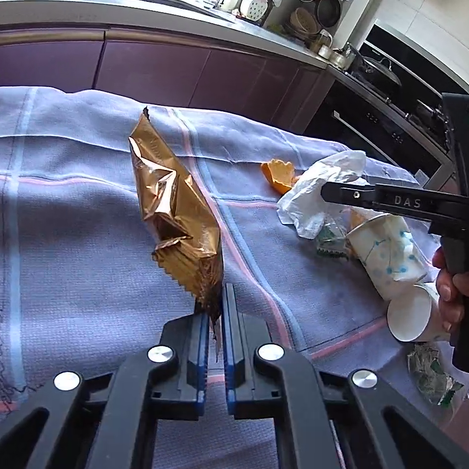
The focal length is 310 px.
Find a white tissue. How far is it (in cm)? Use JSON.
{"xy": [303, 208], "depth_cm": 24.9}
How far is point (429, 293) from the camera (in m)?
0.215
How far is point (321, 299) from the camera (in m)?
0.223
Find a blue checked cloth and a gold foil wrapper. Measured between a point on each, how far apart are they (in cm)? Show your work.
Blue checked cloth: pixel (2, 266), depth ≈ 13.6 cm
Gold foil wrapper: pixel (175, 208), depth ≈ 12.5 cm
Offset in the image plane ≈ 10.5 cm
Depth offset = 13.6 - 12.5 = 1.1 cm
Distance = √(offset in the image plane² + depth offset²) = √(10.5² + 1.1²) = 10.6 cm
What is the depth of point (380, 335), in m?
0.218
